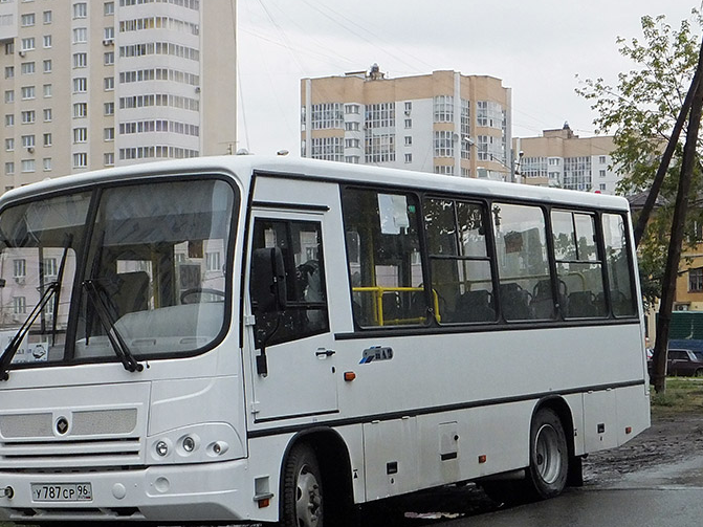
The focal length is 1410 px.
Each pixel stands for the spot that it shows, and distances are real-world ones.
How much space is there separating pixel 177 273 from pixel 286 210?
1.05 m

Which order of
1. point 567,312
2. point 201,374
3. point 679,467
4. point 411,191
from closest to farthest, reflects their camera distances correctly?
point 201,374 < point 411,191 < point 567,312 < point 679,467

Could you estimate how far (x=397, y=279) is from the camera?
11.4 meters

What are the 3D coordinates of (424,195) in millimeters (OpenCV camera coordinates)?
(616, -573, 11907)

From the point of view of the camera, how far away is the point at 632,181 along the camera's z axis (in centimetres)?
3685

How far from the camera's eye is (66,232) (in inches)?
390

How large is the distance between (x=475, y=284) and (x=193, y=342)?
12.9 ft

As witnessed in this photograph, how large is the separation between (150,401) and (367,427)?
211cm

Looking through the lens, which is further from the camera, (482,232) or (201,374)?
(482,232)

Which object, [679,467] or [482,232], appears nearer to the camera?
[482,232]

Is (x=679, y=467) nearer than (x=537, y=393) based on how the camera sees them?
No

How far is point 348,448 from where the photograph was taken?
10411 mm

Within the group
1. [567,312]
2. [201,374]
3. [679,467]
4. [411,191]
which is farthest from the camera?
[679,467]

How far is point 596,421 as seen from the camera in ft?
48.3

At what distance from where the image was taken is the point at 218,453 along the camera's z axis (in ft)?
29.9

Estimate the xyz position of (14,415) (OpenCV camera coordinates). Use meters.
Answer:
(-2.32, 1.04, 9.66)

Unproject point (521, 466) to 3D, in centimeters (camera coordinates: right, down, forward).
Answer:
(157, 188, 1322)

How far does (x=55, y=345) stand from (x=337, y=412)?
213 centimetres

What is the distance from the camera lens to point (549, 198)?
14.0m

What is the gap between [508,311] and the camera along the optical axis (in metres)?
13.1

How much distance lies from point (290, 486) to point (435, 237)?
306 cm

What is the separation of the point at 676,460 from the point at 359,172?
8632 millimetres

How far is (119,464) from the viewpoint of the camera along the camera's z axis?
30.3ft
